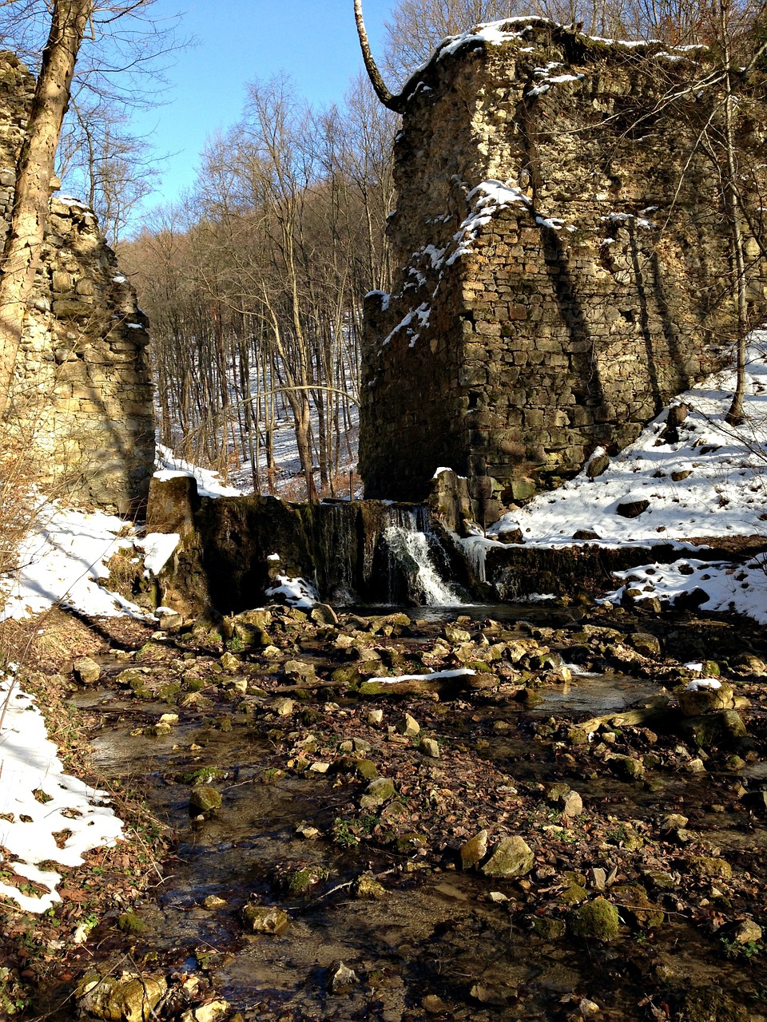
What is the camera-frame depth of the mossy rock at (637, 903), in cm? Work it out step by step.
Opposite edges: (621, 885), (654, 928)
Physical size across the line of sight ≈ 21.2 cm
Size in pixels = √((654 - 621)² + (928 - 885)²) = 54 px
Focal length ≈ 710 px
Distance from the camera = focal length × physical size / size in pixels = 710 × 21.2 / 54 = 278.7 cm
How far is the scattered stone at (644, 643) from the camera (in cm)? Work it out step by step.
Opposite edges: (629, 642), (659, 642)
Physical size across the line of sight ≈ 29.3 cm
Size in pixels = 659 - 629 = 30 px
Distance from the camera = focal length × physical size / size in pixels = 710 × 29.3 / 30 = 693.4 cm
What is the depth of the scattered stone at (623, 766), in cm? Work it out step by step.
Opposite edges: (606, 760), (644, 770)
Physical size across the line of sight ≈ 23.2 cm
Size in pixels = √((644 - 606)² + (770 - 760)²) = 39 px
Distance from the camera = focal length × physical size / size in pixels = 710 × 23.2 / 39 = 422.4 cm
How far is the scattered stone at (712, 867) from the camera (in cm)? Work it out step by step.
Opposite edges: (687, 864), (732, 870)
Physical size across the line of sight ≈ 19.4 cm
Size in pixels = √((732 - 687)² + (870 - 864)²) = 45 px
Distance from the camera = focal length × physical size / size in pixels = 710 × 19.4 / 45 = 306.1 cm
